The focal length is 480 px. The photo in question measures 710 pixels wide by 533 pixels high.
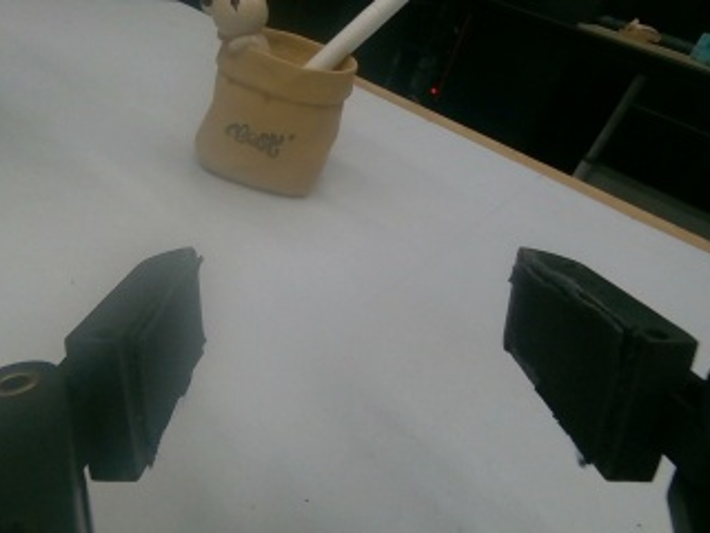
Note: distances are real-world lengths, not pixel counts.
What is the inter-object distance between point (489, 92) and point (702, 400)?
1.779 m

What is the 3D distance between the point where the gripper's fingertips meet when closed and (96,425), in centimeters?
6.2

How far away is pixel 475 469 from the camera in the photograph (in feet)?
0.567

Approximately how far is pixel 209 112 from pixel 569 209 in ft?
0.928

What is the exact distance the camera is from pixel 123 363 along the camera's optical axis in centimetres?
6.3

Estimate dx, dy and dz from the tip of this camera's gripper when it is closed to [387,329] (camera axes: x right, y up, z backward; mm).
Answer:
(14, -22, -106)

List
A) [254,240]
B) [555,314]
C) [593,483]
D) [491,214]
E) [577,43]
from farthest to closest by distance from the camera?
1. [577,43]
2. [491,214]
3. [254,240]
4. [593,483]
5. [555,314]

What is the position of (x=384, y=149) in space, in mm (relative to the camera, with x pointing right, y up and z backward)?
(23, 94, -392)

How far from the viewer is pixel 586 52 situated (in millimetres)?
1056

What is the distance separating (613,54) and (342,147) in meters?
0.920

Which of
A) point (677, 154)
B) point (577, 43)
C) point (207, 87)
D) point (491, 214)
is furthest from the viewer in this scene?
point (677, 154)

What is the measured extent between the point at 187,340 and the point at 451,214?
266 millimetres

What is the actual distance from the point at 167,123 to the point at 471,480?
0.941 ft

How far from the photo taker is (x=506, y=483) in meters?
0.172

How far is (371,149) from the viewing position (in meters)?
0.384

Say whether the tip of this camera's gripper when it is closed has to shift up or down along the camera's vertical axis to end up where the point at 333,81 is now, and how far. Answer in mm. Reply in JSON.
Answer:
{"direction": "up", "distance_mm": 104}

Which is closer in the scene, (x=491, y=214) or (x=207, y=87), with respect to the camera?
(x=491, y=214)

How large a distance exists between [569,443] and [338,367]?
0.095m

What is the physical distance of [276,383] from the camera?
177 millimetres

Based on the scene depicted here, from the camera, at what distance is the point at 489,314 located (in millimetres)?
251

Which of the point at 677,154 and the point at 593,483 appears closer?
the point at 593,483

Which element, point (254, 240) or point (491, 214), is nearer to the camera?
point (254, 240)

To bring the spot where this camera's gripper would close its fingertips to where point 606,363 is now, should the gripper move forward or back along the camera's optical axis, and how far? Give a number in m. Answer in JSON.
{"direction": "back", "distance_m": 0.038}

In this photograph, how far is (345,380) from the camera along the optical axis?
0.617 feet

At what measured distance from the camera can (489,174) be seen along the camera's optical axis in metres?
0.410

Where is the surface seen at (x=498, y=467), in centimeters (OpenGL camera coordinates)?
(5.1, -7.2, -17.7)

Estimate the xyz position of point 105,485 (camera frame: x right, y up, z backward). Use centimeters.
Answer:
(-7.1, -6.2, -13.1)
